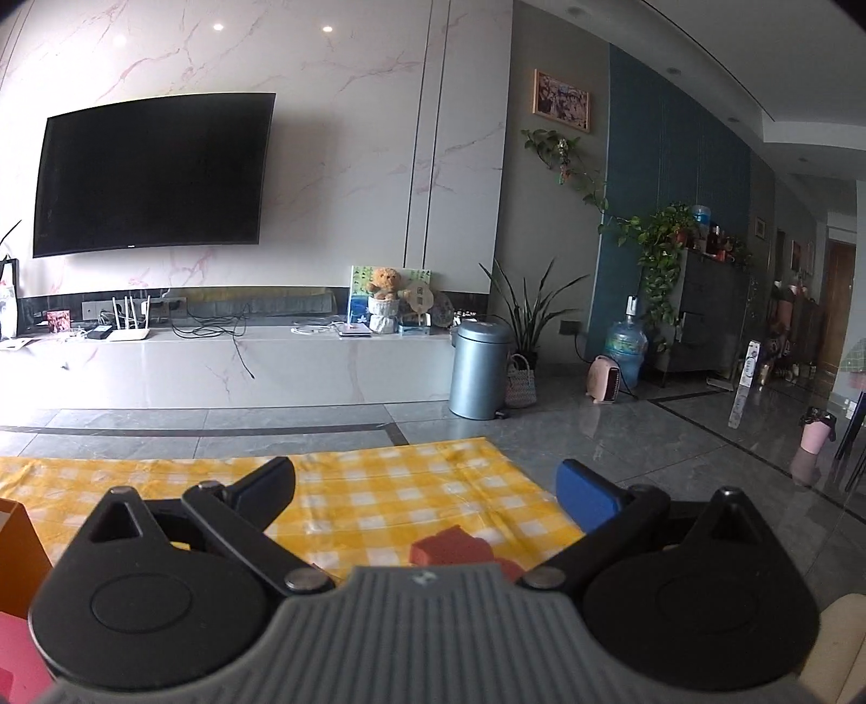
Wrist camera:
<question>I'm trying to figure out the layout here. Is the brown plush at pixel x=386, y=279 on the left or the right of the potted plant at pixel x=527, y=316 in the photo?</question>
<answer>Left</answer>
<question>Does the grey bin at pixel x=482, y=345 measure more than 12 centimeters in width? Write 1 for yes and 0 for no.</question>
<answer>1</answer>
